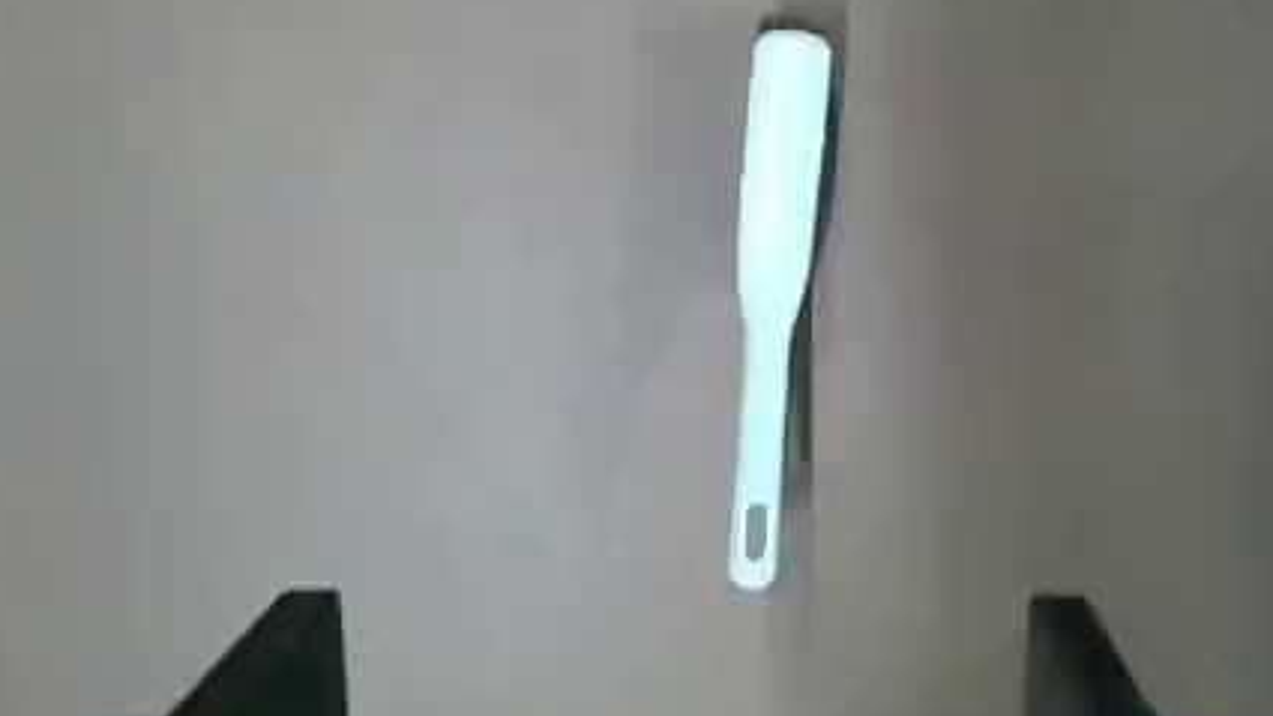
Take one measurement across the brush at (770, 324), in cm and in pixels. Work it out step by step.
Actual size: about 27.5 cm
Edge pixels: (748, 589), (795, 27)
Size in the image = sqrt((795 - 748)^2 + (589 - 27)^2) = 564 px
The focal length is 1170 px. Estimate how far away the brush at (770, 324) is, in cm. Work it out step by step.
Distance from the camera = focal length * actual size / size in the image = 1170 * 27.5 / 564 = 57.0 cm
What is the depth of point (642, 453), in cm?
64.8
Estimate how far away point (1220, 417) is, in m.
0.648
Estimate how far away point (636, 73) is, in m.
0.617
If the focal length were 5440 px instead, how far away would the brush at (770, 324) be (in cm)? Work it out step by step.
Distance from the camera = focal length * actual size / size in the image = 5440 * 27.5 / 564 = 265.2 cm
